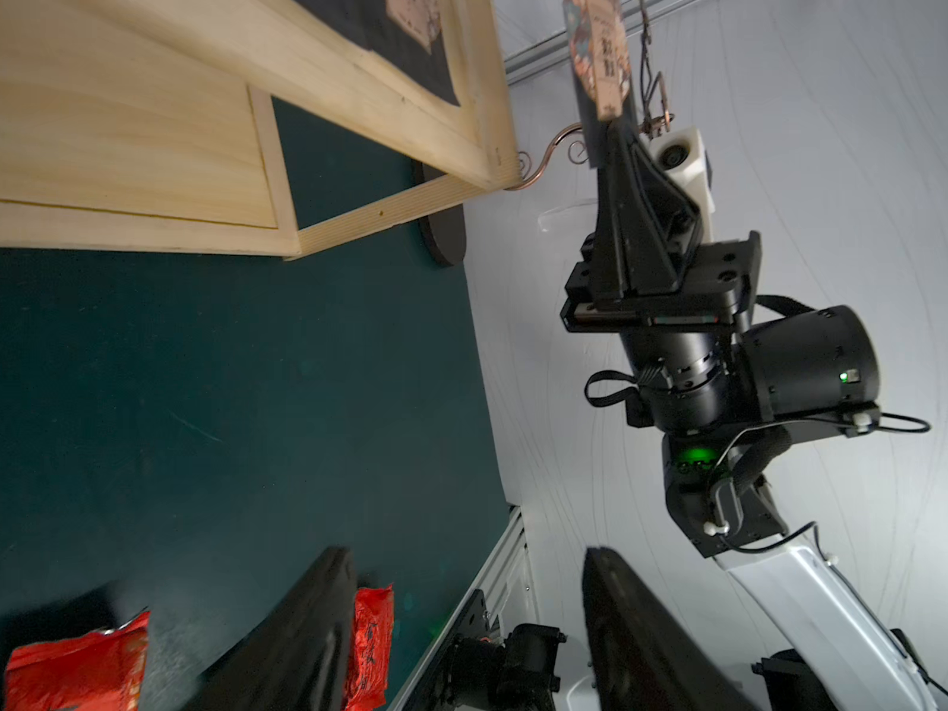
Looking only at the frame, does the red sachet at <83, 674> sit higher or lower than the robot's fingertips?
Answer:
In the frame, the red sachet at <83, 674> appears lower than the robot's fingertips.
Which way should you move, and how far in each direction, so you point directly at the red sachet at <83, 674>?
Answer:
Jog 189 mm left and 135 mm down.
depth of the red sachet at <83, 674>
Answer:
195 mm or so.
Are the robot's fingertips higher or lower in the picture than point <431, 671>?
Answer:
In the picture, the robot's fingertips appear higher than point <431, 671>.
